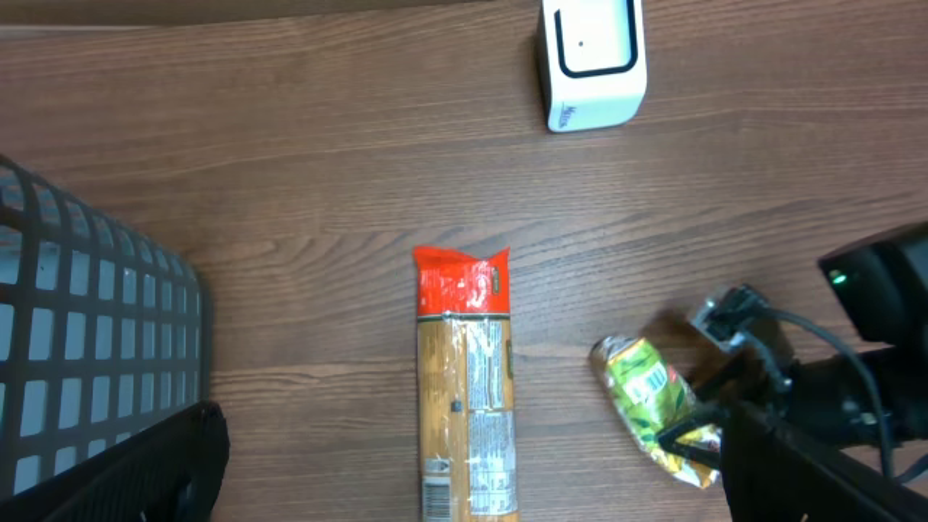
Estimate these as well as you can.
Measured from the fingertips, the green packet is 33.3 centimeters away.
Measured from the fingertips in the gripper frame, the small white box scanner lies 11.1 centimeters right, 7.5 centimeters up and 40.5 centimeters forward.
